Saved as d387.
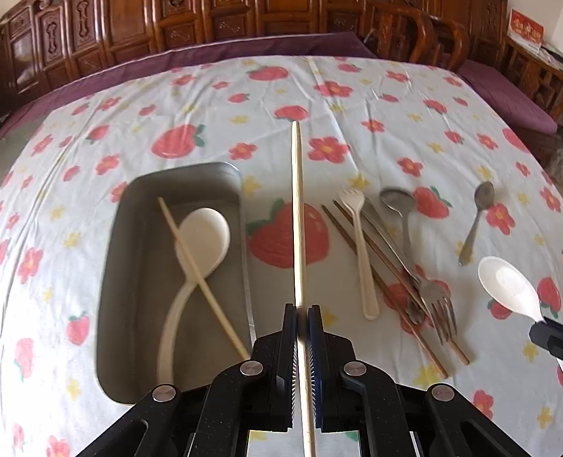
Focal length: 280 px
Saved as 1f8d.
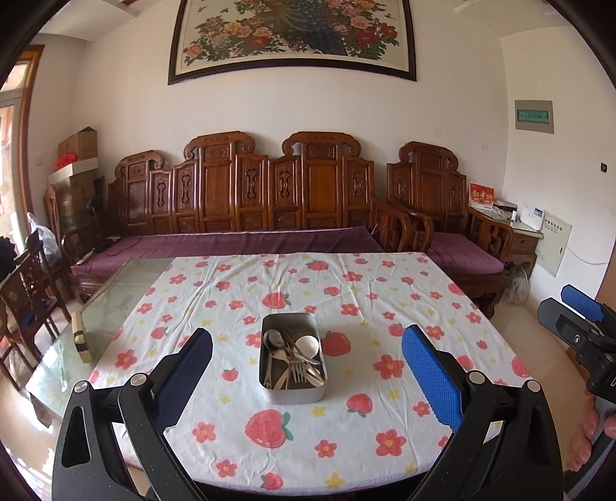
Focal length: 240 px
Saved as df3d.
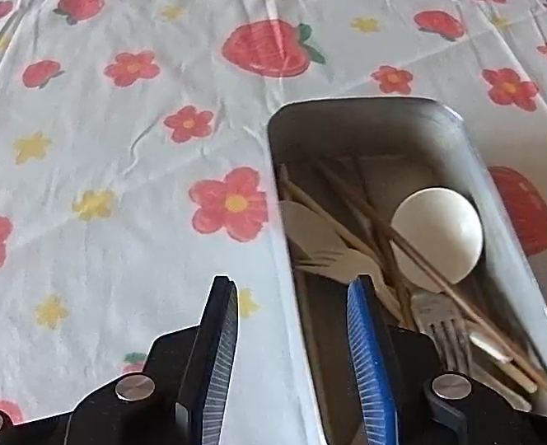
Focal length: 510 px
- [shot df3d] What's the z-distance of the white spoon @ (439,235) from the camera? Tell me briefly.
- Roughly 28.0 cm.
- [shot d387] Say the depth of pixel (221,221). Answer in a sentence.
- It's 24.7 cm away.
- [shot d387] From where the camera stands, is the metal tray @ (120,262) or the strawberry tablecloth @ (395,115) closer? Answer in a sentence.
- It looks like the metal tray is nearer.
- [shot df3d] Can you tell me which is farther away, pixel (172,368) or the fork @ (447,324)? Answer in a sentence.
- The fork @ (447,324) is farther.
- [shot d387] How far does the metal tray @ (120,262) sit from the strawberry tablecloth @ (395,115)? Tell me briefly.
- ~43.1 cm
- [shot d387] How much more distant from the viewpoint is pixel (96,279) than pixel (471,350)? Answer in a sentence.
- My estimate is 5.3 cm.
